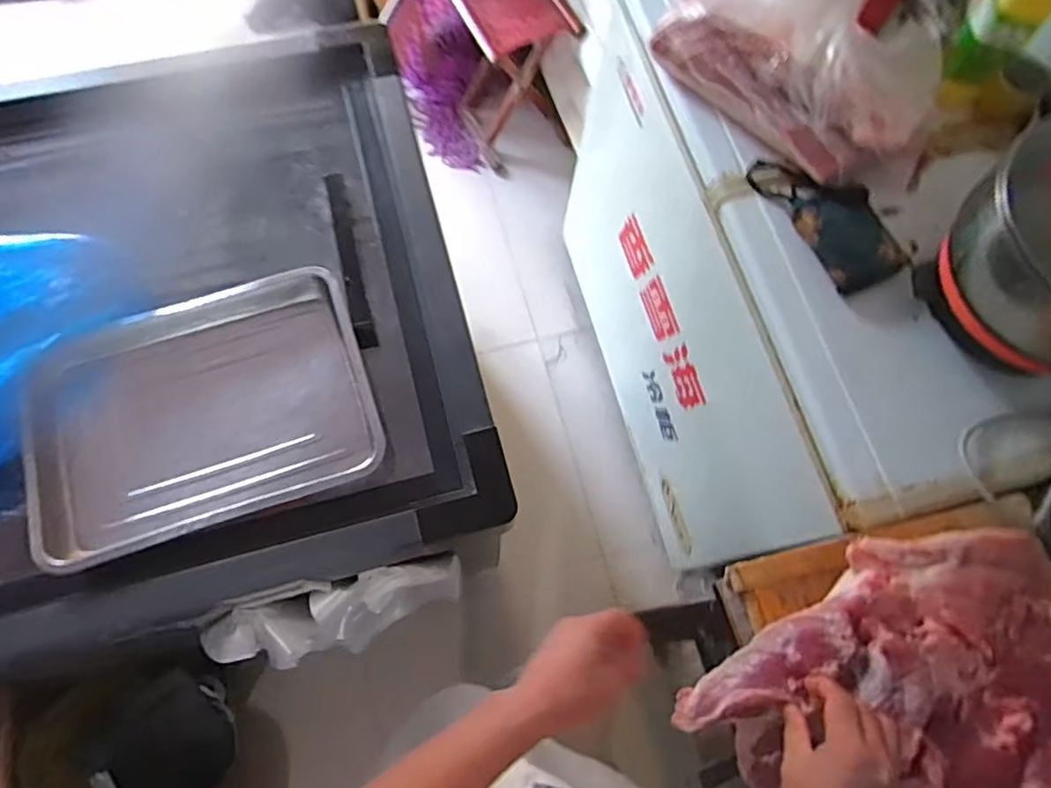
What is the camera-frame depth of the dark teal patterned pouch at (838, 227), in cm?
84.1
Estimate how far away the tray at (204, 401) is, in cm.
75.5
